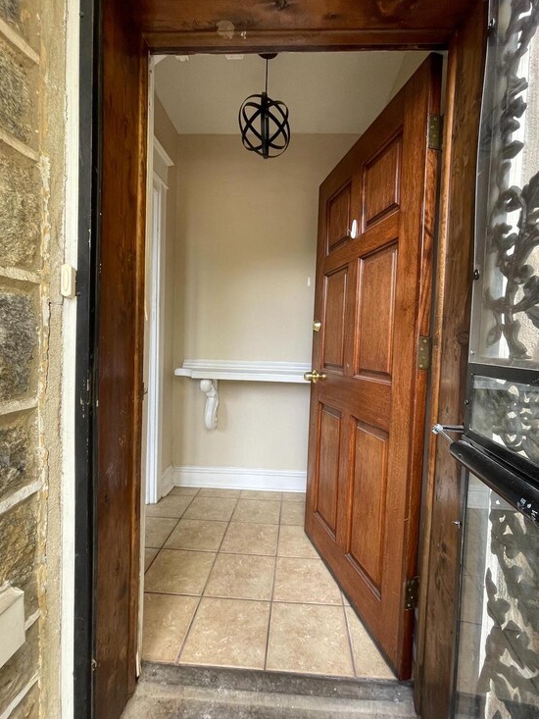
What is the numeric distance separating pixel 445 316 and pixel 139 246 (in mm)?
908

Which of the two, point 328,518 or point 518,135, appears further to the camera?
point 328,518

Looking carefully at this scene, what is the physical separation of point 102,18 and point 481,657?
1.63 meters

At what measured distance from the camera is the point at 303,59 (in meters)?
1.67

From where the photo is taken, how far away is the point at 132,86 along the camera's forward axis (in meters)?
0.95

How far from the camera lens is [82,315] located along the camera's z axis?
76 centimetres

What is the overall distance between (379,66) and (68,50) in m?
1.61

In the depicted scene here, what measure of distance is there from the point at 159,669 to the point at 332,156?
9.24 ft

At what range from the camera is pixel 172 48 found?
1.01m

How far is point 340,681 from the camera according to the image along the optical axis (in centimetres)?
107

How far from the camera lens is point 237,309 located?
2.43m

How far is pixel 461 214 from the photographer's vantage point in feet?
2.85

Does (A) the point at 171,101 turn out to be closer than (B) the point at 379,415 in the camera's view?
No

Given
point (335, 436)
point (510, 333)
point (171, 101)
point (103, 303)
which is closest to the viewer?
point (510, 333)

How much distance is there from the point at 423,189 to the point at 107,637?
61.3 inches

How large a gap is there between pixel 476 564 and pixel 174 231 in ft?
8.05

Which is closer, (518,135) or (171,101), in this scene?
(518,135)

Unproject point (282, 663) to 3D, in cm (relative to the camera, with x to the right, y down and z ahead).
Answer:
(5, 104, 112)

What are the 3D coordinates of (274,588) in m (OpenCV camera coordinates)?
(0.03, 1.03, 1.49)

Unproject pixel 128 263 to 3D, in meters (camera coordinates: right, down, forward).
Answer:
(-0.39, -0.27, 0.95)

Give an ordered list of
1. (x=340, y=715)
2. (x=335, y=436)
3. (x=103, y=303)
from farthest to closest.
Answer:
(x=335, y=436) > (x=340, y=715) > (x=103, y=303)

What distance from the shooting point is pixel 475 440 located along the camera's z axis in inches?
26.5

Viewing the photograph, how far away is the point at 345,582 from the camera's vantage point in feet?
4.69
